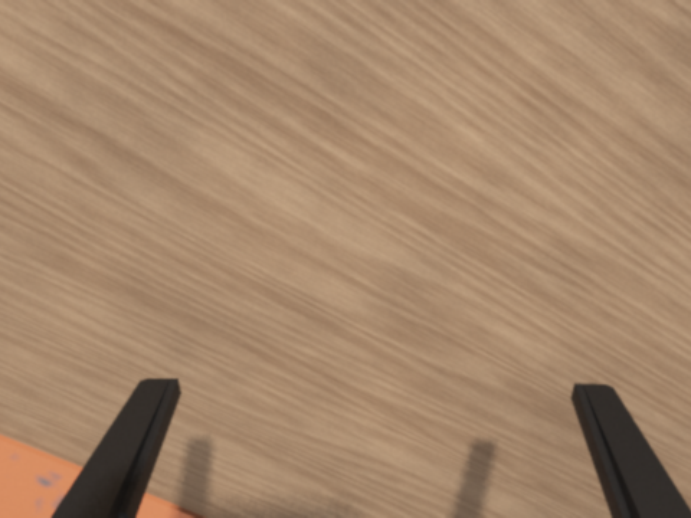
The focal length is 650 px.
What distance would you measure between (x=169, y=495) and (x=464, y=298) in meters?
0.12

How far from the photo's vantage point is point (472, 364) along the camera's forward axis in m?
0.18

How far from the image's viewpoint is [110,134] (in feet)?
0.51

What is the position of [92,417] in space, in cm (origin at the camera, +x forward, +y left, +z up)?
(20.5, 7.9, -5.0)

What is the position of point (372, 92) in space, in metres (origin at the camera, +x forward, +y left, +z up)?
(0.146, -0.006, 0.038)

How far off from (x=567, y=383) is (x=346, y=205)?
0.09 metres

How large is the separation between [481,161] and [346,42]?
1.65 inches

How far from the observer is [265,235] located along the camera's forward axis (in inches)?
6.58

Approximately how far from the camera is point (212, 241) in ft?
0.56

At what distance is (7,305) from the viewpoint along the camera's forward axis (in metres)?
0.18

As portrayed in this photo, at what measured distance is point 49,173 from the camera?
162mm

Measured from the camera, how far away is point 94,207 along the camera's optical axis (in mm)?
167

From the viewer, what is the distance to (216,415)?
0.20m

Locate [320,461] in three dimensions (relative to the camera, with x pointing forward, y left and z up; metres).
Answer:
(0.209, 0.008, -0.065)

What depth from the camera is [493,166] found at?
0.15 meters

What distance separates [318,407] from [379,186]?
76 mm

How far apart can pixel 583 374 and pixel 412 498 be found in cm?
7.3

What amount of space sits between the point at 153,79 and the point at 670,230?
0.13 m
